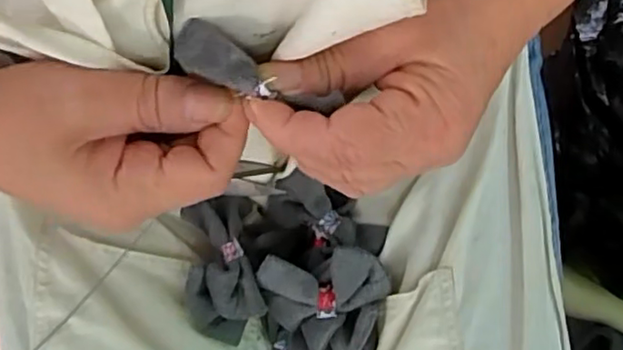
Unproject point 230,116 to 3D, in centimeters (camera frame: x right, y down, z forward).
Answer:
(-3.3, -2.4, 25.8)

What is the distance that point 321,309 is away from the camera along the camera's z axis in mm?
334

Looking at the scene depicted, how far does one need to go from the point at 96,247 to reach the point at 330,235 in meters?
0.127

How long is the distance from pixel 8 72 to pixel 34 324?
154mm

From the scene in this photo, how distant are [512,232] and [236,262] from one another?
0.505 ft

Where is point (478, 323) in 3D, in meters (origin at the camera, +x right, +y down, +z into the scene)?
(0.089, 0.079, 0.324)

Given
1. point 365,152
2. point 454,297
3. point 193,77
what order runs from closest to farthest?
point 365,152, point 193,77, point 454,297

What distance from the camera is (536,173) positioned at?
1.156 feet

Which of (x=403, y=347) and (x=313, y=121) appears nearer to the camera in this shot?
(x=313, y=121)

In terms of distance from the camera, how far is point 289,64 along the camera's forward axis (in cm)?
25.8

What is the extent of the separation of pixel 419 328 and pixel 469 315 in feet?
0.090

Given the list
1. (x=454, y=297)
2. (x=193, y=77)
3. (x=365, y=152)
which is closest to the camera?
(x=365, y=152)

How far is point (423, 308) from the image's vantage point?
32.9cm

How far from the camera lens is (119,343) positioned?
325 millimetres

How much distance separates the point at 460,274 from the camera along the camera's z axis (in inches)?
12.99

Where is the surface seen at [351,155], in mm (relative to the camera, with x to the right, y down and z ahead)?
(15, -8, 236)

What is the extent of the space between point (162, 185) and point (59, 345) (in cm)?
13.5

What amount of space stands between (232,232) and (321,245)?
5.1 cm

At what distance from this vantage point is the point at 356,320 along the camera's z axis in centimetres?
33.9

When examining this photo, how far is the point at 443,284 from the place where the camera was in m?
0.328

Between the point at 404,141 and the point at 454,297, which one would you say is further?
the point at 454,297

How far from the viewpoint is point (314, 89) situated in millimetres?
256

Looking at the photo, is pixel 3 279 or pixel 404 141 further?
pixel 3 279
